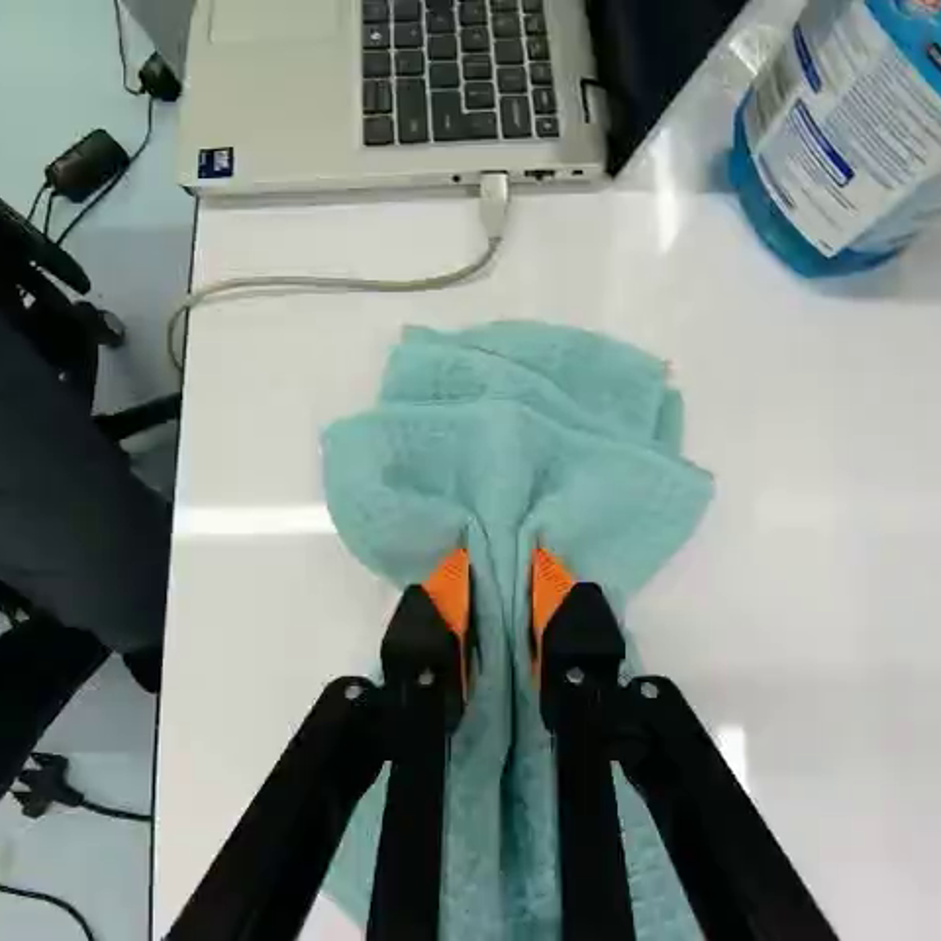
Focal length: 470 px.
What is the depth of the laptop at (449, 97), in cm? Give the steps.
Real size ~ 25.1 cm
Opposite edges: (183, 97), (673, 97)
Size in pixels = 673 - 183 = 490 px
Depth = focal length * real size / size in pixels = 470 * 25.1 / 490 = 24.1 cm
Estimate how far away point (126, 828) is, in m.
0.87
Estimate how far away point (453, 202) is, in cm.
24.9
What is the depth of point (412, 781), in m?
0.10
